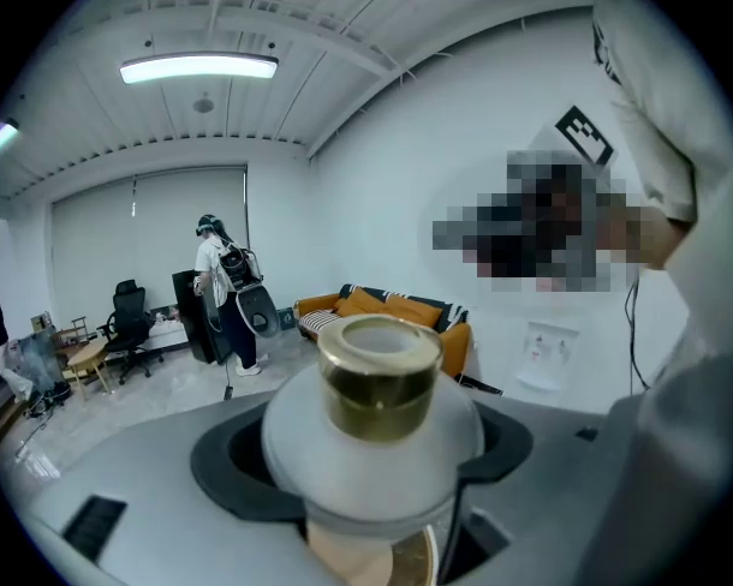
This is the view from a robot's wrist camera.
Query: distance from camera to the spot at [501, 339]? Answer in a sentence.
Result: From the lens, the spot at [501, 339] is about 1.07 m away.
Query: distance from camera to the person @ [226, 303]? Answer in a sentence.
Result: From the lens, the person @ [226, 303] is about 1.31 m away.
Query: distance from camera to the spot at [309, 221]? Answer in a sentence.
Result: From the lens, the spot at [309, 221] is about 2.89 m away.
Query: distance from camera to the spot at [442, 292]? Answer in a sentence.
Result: From the lens, the spot at [442, 292] is about 1.41 m away.
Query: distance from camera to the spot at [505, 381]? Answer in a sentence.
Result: From the lens, the spot at [505, 381] is about 1.05 m away.
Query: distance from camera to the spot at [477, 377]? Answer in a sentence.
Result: From the lens, the spot at [477, 377] is about 1.23 m away.
